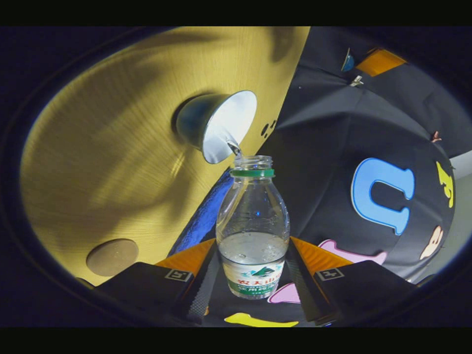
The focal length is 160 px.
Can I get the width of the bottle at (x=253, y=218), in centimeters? My estimate is 5.8 cm.
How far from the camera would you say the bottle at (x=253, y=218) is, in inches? It's roughly 4.5 in from the lens.
